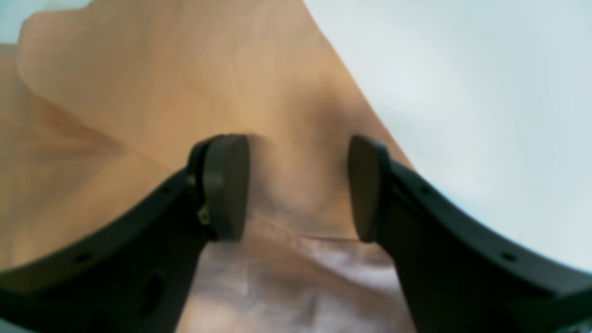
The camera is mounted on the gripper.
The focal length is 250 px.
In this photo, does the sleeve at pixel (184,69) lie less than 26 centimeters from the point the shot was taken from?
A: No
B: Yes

B

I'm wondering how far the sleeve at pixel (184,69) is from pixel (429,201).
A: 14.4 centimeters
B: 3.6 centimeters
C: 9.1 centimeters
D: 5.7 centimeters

A

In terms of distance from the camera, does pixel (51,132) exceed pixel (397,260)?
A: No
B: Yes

B

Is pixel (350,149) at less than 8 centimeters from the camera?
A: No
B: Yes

A

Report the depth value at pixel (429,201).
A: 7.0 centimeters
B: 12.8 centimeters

A

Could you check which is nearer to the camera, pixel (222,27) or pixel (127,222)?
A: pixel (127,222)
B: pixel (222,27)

A

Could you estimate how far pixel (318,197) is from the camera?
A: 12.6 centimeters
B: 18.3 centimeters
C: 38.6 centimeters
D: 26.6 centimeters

A

